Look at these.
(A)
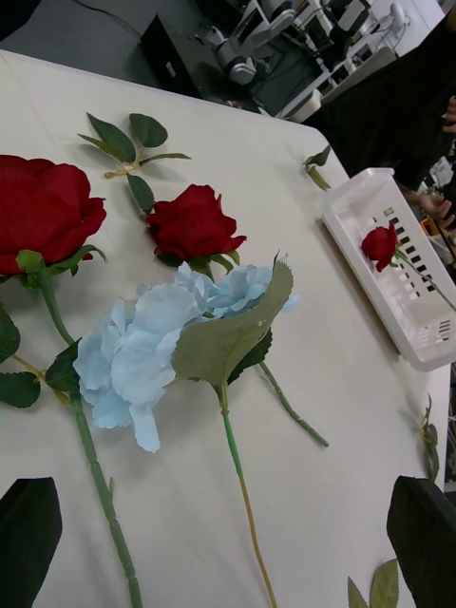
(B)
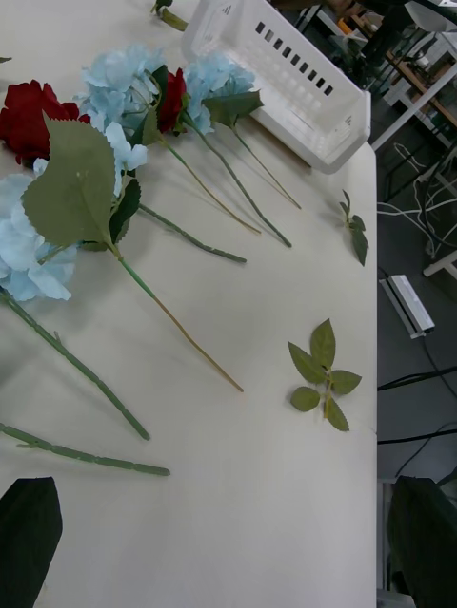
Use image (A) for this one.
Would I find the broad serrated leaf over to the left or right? Left
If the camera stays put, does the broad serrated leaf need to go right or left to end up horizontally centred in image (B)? Left
